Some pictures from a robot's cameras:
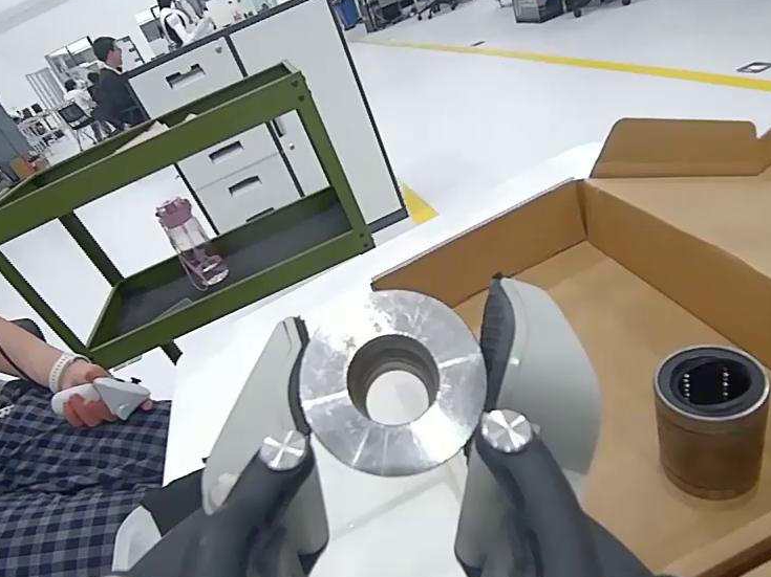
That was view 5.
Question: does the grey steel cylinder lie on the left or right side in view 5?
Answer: Right

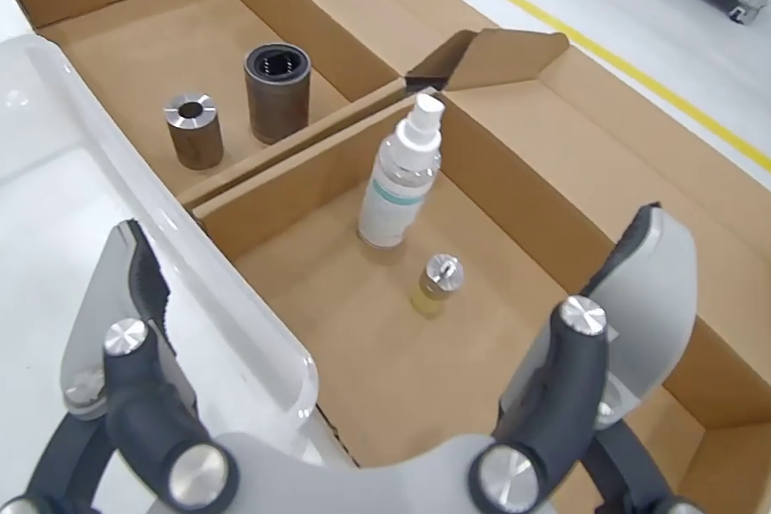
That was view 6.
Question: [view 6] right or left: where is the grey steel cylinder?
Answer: Left

